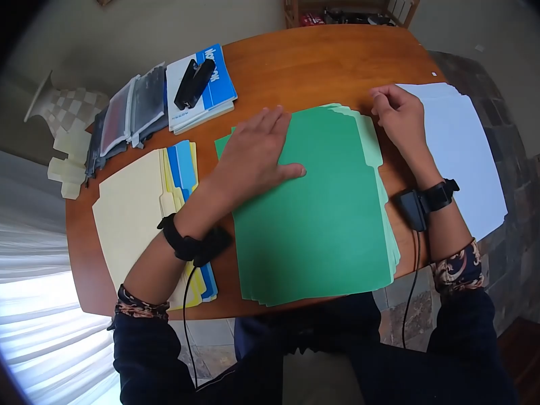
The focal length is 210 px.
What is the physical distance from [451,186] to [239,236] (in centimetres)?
34.4

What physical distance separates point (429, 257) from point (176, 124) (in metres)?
0.533

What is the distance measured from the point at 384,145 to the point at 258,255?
0.918 ft

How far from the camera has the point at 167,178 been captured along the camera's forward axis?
1.188 feet

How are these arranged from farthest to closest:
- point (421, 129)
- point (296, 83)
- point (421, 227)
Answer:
point (296, 83) → point (421, 227) → point (421, 129)

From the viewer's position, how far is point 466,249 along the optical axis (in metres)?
0.202

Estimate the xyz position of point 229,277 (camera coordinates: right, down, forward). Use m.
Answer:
(-0.068, 0.122, 0.319)

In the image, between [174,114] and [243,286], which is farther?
[174,114]

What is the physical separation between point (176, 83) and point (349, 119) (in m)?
0.370

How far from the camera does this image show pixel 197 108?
1.166 feet

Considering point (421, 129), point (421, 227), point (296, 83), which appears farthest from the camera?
point (296, 83)

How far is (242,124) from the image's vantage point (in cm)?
29.6

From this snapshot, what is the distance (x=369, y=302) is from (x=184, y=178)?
502 mm

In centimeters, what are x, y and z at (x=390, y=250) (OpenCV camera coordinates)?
(18.7, 7.4, 27.8)

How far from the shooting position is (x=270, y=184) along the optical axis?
27.1 centimetres

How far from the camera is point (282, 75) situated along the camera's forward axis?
35.3cm

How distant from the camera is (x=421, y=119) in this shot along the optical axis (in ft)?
0.752

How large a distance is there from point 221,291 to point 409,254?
0.325 meters

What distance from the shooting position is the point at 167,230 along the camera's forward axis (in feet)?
0.797

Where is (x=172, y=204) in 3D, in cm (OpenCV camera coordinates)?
(-18.2, 0.2, 35.4)

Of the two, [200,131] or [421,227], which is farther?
[200,131]

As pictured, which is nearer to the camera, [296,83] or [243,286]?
[243,286]

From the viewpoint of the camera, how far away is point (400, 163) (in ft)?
0.986
